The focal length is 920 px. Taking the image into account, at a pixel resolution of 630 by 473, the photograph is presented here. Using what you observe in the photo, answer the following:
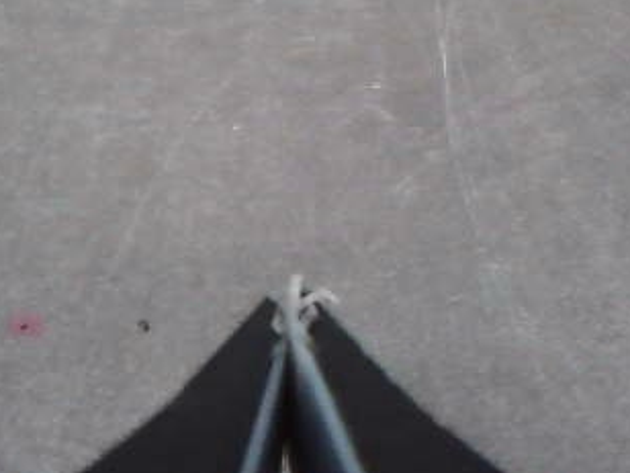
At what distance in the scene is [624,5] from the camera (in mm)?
484

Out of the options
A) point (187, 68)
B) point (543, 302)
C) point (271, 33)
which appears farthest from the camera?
point (271, 33)

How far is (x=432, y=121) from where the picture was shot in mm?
390

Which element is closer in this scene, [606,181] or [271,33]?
[606,181]

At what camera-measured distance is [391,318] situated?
0.301m

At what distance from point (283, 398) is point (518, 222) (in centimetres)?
24.0

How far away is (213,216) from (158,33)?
5.70 inches

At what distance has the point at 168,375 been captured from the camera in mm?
279

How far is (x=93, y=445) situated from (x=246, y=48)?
23.0cm

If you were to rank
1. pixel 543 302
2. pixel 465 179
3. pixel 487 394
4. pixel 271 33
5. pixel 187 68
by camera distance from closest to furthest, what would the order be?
pixel 487 394 → pixel 543 302 → pixel 465 179 → pixel 187 68 → pixel 271 33

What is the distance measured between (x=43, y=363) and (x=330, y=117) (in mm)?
166

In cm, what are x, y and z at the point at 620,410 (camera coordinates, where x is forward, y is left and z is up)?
(27.7, -8.9, -5.0)

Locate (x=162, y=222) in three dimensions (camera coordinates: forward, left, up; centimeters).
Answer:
(33.3, 5.5, 0.5)

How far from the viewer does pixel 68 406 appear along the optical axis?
26.9cm

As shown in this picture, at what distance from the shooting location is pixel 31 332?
289mm

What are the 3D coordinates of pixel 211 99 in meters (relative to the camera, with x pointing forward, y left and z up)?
(0.398, 0.045, 0.060)

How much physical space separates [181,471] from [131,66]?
0.353m

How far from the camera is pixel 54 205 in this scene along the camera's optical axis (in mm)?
337

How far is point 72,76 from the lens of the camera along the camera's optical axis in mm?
408

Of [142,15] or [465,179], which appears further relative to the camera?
[142,15]

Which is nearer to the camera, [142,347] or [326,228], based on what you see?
[142,347]

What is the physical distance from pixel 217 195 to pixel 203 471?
0.868 feet

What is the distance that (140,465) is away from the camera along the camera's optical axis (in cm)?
8.5
